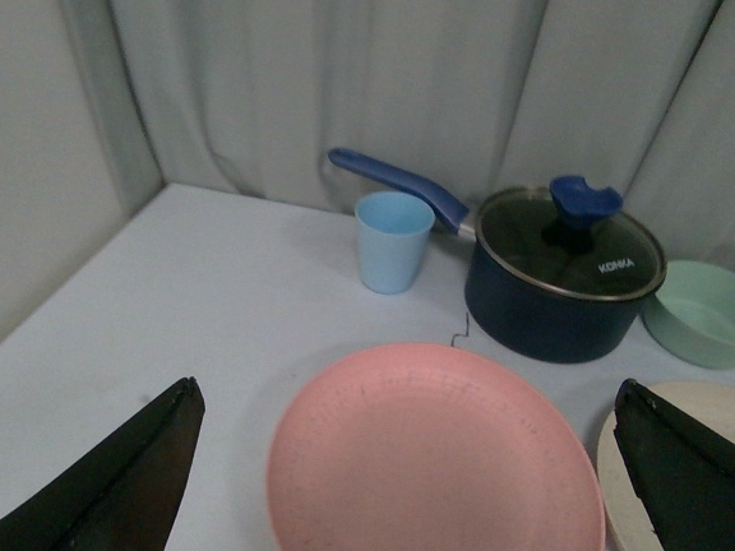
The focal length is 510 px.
- Exercise: find the lateral displacement from the fingertips to the pink plate seen at (421,461).
- right: 43 mm
- What's the along-axis gap between the gripper tips and the beige plate seen at (727,410)?
- 221 mm
- In the wrist camera image, what side-to-side and up-down translation aligns the tool tip with the beige plate seen at (727,410)?
- right: 295 mm / down: 228 mm
- Distance the end effector must still advance to draw even with the pink plate seen at (421,461)?
- 182 mm
